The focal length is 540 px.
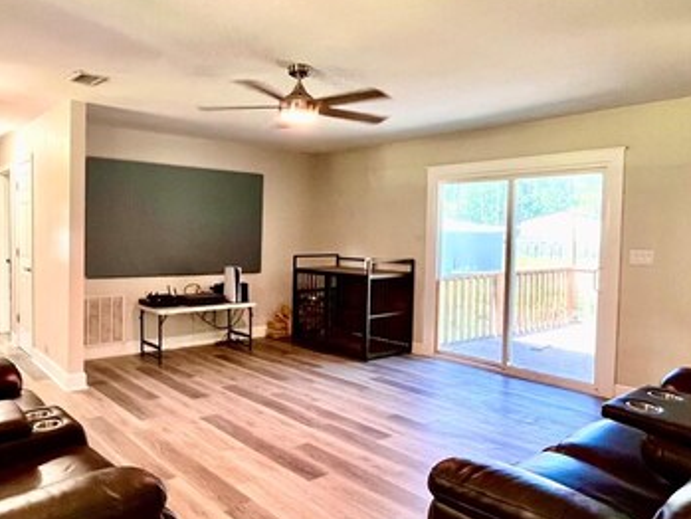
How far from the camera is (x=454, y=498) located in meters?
1.59

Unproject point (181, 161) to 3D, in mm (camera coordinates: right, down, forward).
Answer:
(-1847, -1086, 5782)

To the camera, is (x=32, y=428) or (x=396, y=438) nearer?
(x=32, y=428)

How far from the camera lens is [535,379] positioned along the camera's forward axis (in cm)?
512

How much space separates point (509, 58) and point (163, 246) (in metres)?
3.91

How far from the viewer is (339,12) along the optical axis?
255 centimetres

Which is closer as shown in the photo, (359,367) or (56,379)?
(56,379)

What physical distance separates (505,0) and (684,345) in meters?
3.15

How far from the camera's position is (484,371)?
17.6ft

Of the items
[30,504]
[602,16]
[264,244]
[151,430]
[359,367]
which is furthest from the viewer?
[264,244]

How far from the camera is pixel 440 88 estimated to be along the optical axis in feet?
12.9

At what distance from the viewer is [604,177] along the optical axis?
4755 millimetres

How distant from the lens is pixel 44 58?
3070 millimetres

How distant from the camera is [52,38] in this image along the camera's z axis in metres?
2.74

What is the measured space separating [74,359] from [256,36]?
9.77ft

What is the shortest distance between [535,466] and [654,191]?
3.24m

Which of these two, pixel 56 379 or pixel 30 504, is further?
pixel 56 379

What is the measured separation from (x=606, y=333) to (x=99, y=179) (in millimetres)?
4818

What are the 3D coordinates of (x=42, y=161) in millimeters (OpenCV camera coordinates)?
(-2790, -899, 4628)

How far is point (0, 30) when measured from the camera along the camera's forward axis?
2613 millimetres

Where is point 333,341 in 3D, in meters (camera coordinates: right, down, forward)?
(-0.18, 0.94, 6.23)

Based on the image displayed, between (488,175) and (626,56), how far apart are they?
7.10 feet

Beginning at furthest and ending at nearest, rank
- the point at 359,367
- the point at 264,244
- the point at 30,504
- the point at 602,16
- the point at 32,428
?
the point at 264,244
the point at 359,367
the point at 602,16
the point at 32,428
the point at 30,504
